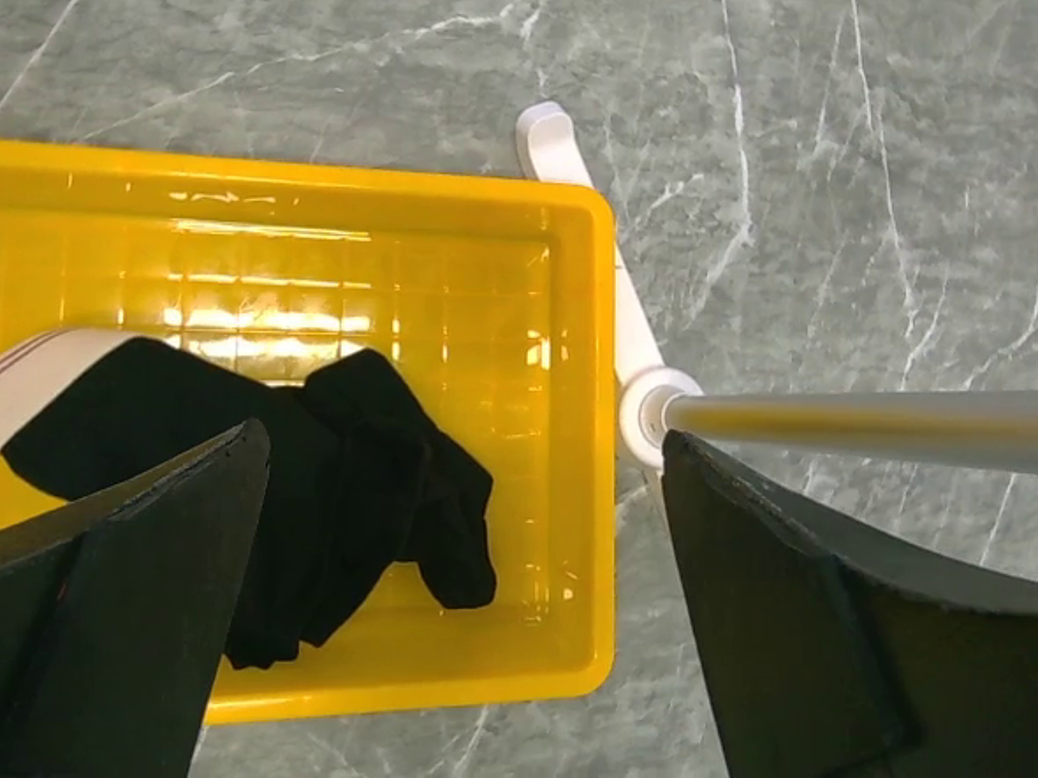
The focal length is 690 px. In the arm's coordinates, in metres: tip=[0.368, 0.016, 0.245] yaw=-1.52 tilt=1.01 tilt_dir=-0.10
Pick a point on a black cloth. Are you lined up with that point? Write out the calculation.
Black cloth: pixel (370, 491)
Spot straight below the gripper: (392, 437)
Offset right in the image ~ -0.010 m
Offset up in the image ~ -0.024 m
Image right, in the arm's axes = (cos(yaw), sin(yaw)) = (cos(-1.52), sin(-1.52)) = (0.051, -0.999)
Image up, in the arm's axes = (-sin(yaw), cos(yaw)) = (0.999, 0.051)
Move = offset right * image right + offset up * image up = -0.010 * (0.051, -0.999) + (-0.024) * (0.999, 0.051) = (-0.024, 0.009) m
Target = tip + move = (0.368, 0.016) + (-0.024, 0.009) = (0.344, 0.025) m
Distance to move = sqrt((-0.024)**2 + 0.009**2) = 0.026 m
Lined up (within 0.02 m)? 0.026 >= 0.02, so no
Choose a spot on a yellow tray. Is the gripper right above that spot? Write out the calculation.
Yellow tray: pixel (271, 268)
Spot straight below the gripper: (392, 437)
Offset right in the image ~ -0.062 m
Offset up in the image ~ 0.087 m
Image right, in the arm's axes = (cos(yaw), sin(yaw)) = (cos(-1.52), sin(-1.52)) = (0.051, -0.999)
Image up, in the arm's axes = (-sin(yaw), cos(yaw)) = (0.999, 0.051)
Move = offset right * image right + offset up * image up = -0.062 * (0.051, -0.999) + 0.087 * (0.999, 0.051) = (0.084, 0.066) m
Target = tip + move = (0.368, 0.016) + (0.084, 0.066) = (0.452, 0.082) m
Distance to move = sqrt(0.084**2 + 0.066**2) = 0.107 m
Lined up (within 0.02 m)? 0.107 >= 0.02, so no
